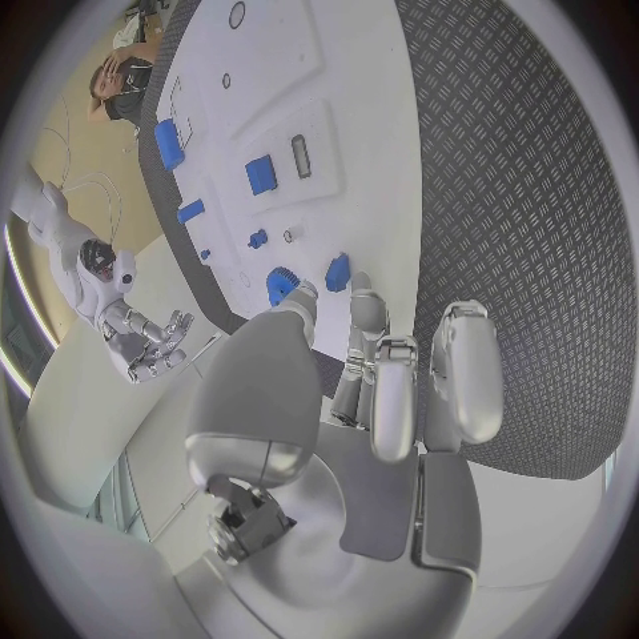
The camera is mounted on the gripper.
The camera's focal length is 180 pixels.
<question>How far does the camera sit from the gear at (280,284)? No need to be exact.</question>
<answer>~20 centimeters</answer>
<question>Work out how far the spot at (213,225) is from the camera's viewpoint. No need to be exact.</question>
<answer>~21 centimeters</answer>
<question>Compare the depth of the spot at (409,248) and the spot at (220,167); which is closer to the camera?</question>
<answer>the spot at (409,248)</answer>
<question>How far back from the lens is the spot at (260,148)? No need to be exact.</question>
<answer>~12 centimeters</answer>
